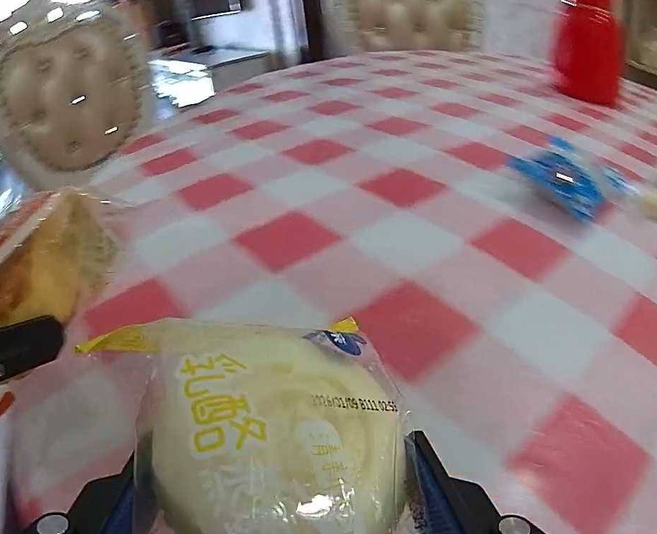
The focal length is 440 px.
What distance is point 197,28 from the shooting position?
3.864 m

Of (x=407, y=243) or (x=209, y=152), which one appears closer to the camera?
(x=407, y=243)

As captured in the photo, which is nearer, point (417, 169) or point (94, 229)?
point (94, 229)

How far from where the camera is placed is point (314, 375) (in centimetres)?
11.0

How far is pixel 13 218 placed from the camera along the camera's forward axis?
0.136 metres

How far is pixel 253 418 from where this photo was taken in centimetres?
9.2

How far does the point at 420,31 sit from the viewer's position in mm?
1246

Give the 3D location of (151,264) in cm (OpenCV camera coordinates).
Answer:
(-11.9, -0.4, 28.1)

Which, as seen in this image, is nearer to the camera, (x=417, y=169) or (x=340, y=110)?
(x=417, y=169)

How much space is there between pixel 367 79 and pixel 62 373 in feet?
2.089

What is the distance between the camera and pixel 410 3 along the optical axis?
1214 millimetres

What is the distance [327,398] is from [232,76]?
3219 millimetres

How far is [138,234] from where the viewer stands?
31.7 cm

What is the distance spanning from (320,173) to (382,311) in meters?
0.182

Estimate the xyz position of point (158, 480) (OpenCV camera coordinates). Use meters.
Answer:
(-0.037, 0.046, 0.083)

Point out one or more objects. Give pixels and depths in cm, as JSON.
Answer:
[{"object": "yellow-edged wrapper", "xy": [274, 448], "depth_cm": 8.8}]

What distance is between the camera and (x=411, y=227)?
29.6 cm

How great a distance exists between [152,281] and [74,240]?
12.3cm
